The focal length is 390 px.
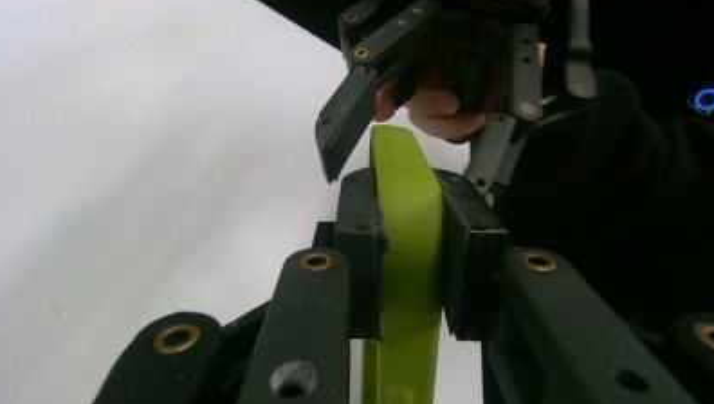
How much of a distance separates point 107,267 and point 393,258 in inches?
7.12

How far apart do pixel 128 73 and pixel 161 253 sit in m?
0.158

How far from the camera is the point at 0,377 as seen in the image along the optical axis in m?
0.160

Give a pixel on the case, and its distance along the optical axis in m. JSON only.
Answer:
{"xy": [406, 251], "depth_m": 0.089}

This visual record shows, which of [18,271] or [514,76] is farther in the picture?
[18,271]

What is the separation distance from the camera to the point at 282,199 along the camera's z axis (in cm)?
29.1

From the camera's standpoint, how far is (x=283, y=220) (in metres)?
0.279

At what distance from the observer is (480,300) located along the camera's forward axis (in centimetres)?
8.0

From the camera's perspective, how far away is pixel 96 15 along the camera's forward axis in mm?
316

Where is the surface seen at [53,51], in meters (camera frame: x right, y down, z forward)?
(-0.212, -0.105, 0.273)

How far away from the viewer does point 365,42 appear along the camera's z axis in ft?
0.523

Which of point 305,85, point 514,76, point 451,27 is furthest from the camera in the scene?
point 305,85

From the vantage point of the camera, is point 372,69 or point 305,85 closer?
point 372,69

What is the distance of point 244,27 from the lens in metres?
0.406

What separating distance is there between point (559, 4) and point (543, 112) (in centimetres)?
5.7

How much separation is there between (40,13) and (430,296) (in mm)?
357

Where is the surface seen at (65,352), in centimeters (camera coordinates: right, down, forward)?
(-12.9, 6.7, 17.5)

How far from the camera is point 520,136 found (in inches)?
5.50
